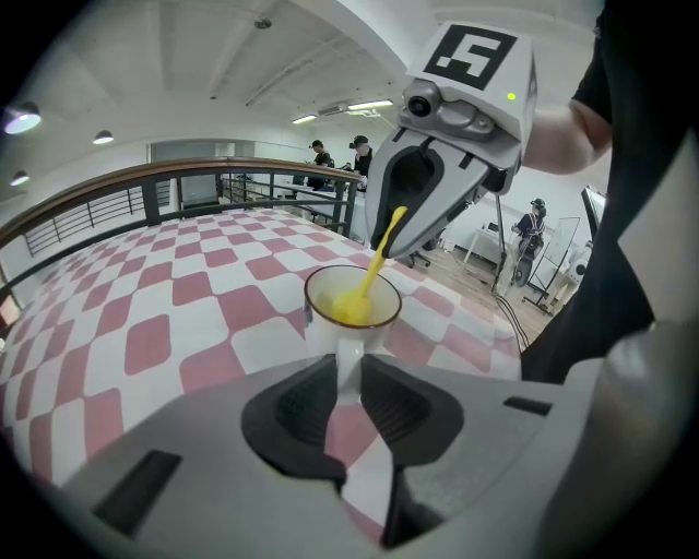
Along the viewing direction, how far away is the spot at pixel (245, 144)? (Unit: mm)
3840 millimeters
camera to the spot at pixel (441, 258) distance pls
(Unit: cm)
296.4 centimeters
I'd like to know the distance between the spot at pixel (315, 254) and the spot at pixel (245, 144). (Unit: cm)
617.2 centimeters
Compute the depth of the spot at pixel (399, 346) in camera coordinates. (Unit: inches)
7.8 inches
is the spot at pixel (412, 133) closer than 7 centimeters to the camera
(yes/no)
no
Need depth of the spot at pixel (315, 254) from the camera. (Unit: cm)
37.6 centimeters
